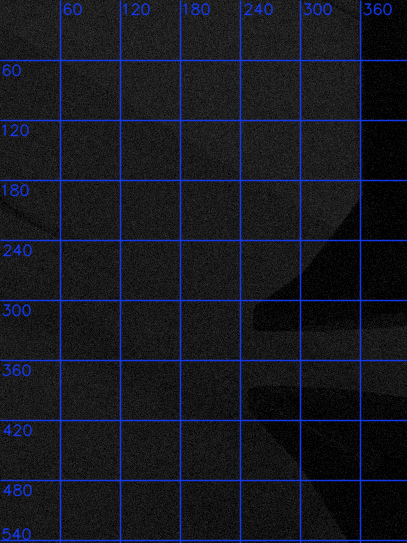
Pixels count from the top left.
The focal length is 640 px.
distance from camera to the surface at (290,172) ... 285 mm.
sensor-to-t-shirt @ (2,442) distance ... 198 mm.
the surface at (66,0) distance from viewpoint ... 338 mm.
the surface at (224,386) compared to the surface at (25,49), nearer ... The surface at (224,386).
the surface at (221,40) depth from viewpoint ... 334 mm.
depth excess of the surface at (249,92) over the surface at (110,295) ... 77 mm.
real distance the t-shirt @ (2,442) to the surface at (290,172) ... 165 mm.
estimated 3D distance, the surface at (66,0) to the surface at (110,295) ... 182 mm.
